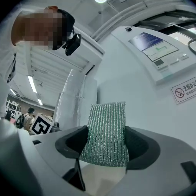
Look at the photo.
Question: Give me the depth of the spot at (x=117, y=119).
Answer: about 9.2 centimeters

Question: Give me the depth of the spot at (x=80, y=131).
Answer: about 7.3 centimeters

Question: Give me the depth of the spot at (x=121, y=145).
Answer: about 6.8 centimeters

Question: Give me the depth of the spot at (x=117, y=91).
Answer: about 54.9 centimeters

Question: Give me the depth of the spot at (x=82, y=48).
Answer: about 91.3 centimeters

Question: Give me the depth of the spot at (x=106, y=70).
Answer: about 82.0 centimeters

